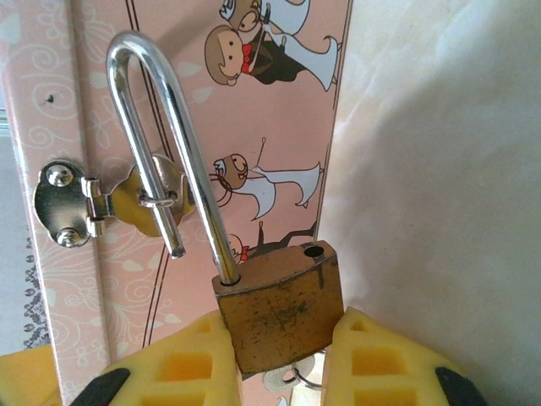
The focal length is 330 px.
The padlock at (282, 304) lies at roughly 7.6 centimeters from the camera.
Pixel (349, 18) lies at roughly 9.5 centimeters from the camera.
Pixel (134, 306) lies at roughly 10.2 centimeters from the camera.
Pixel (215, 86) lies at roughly 8.5 centimeters from the camera.
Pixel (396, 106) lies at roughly 8.2 centimeters from the camera.
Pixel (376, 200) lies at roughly 9.0 centimeters from the camera.
